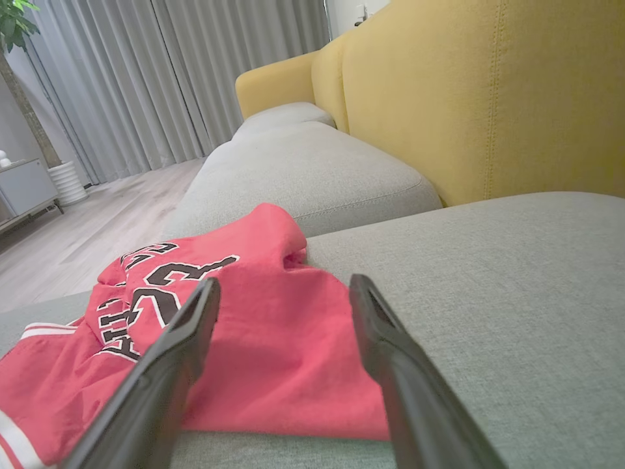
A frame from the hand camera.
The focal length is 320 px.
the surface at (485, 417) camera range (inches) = 6.4
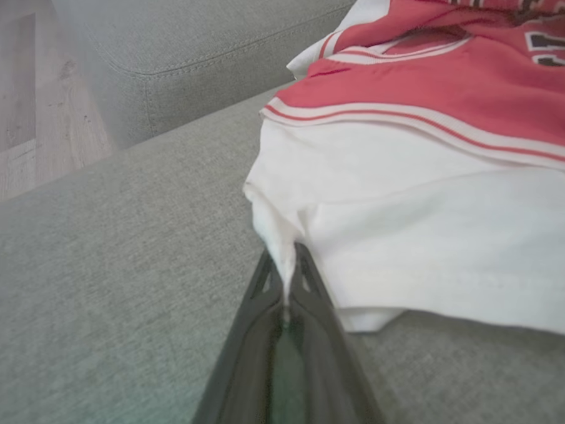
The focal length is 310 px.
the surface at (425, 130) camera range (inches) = 5.0
